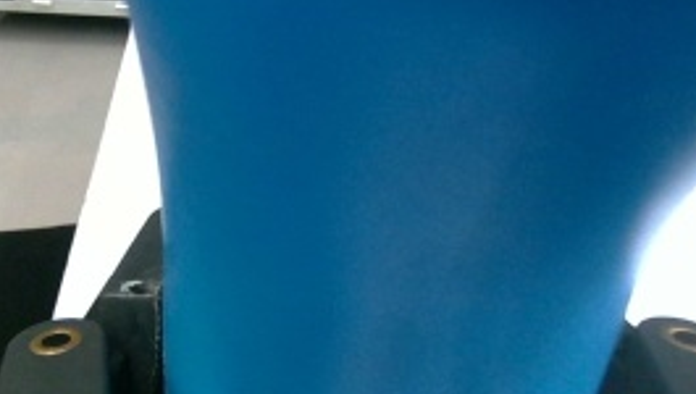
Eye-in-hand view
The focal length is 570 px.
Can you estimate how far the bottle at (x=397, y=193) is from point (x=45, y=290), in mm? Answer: 370 millimetres
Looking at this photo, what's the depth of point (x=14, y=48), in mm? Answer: 1848 millimetres
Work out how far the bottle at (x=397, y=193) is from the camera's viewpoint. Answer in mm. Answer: 51 millimetres
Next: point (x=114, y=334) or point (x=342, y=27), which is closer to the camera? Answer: point (x=342, y=27)
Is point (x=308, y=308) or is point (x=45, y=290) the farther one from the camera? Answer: point (x=45, y=290)
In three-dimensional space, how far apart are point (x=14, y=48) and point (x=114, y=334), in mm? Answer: 2160 millimetres
